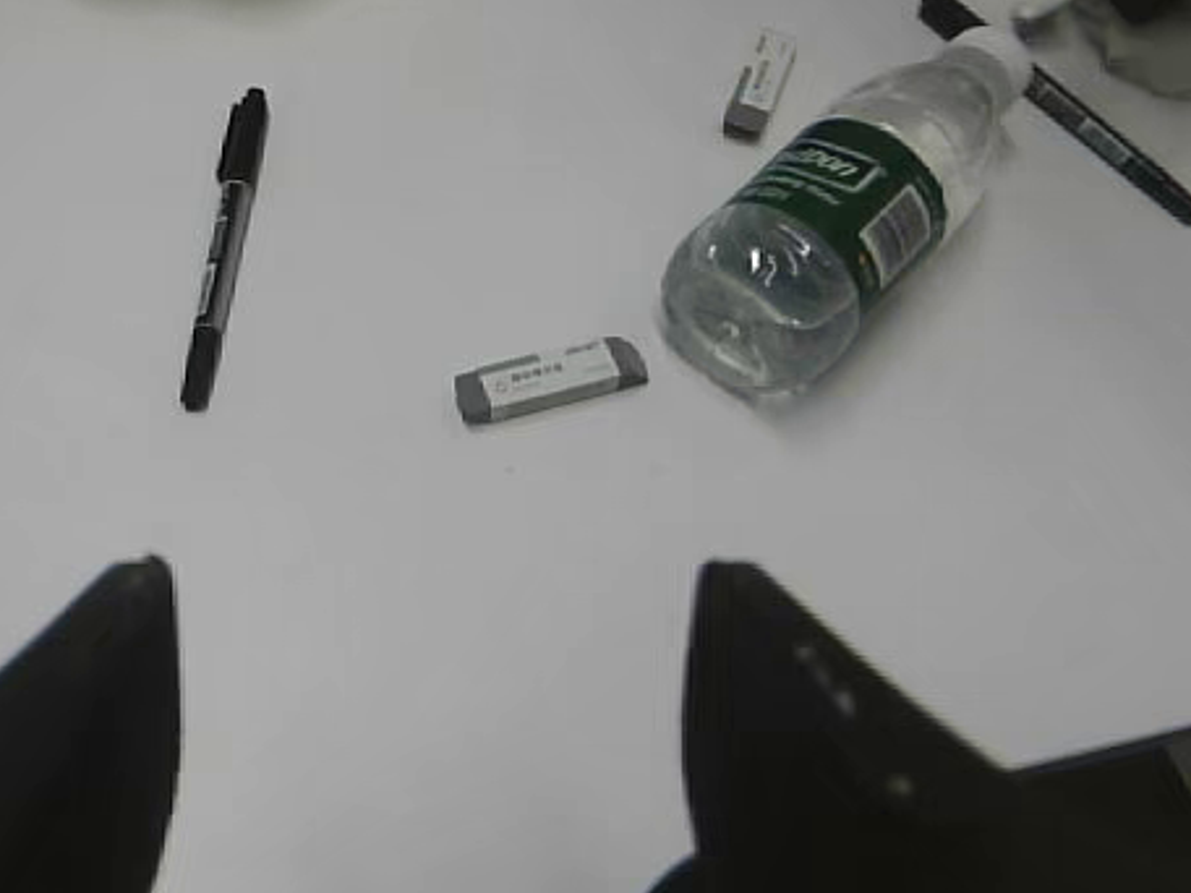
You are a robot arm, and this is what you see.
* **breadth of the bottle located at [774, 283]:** 5.3 cm
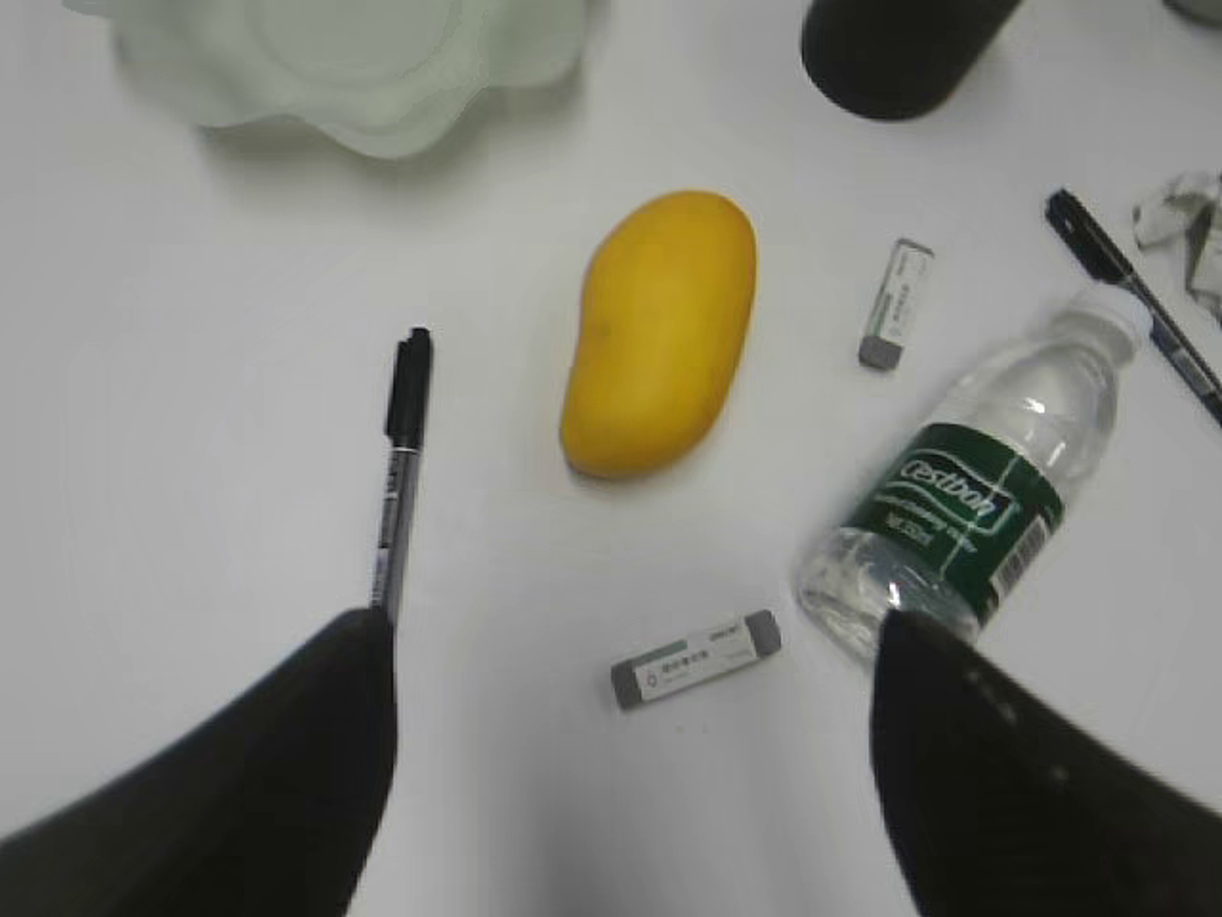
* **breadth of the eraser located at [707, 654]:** 1.7 cm
